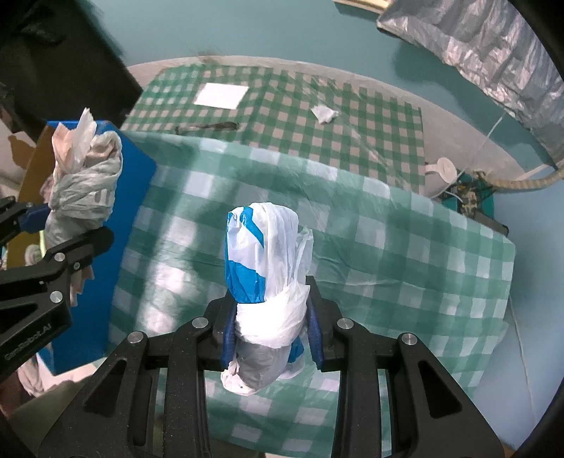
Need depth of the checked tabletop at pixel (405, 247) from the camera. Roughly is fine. 22 cm.
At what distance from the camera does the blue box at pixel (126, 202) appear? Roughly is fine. 22 cm.
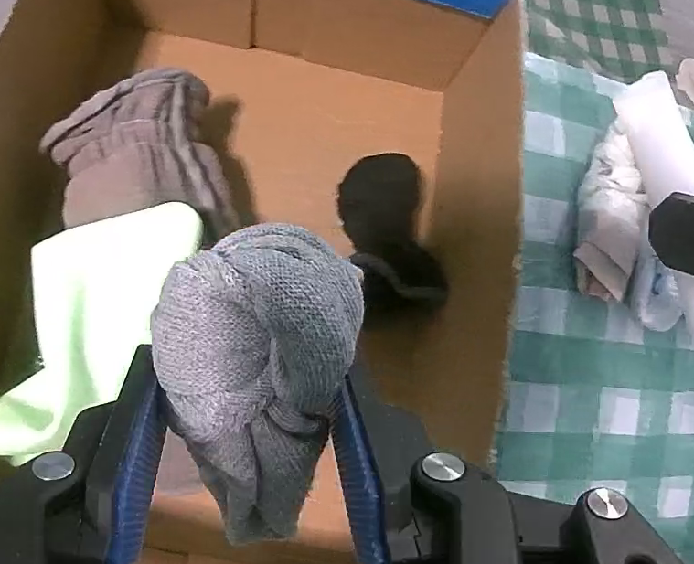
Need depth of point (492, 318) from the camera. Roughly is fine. 22 cm.
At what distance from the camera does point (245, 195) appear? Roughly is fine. 31 cm.
